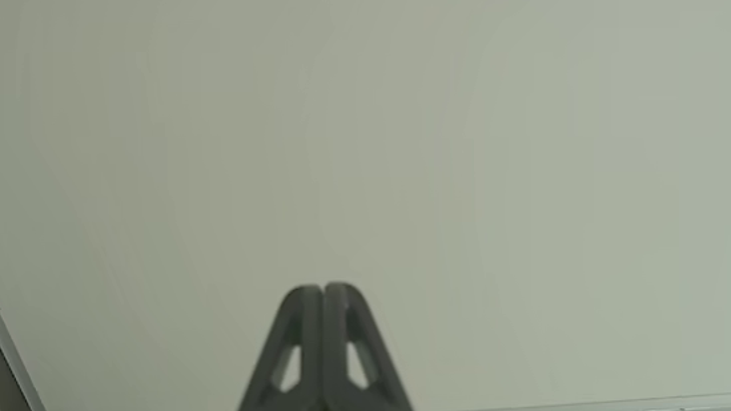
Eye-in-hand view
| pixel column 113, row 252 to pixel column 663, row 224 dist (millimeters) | 650 |
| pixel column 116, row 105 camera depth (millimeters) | 692 |
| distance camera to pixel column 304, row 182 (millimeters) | 739 |
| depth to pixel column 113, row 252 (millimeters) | 776 |
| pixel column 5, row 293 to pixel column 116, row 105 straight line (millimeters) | 309 |
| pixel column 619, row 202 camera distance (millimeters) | 755 |
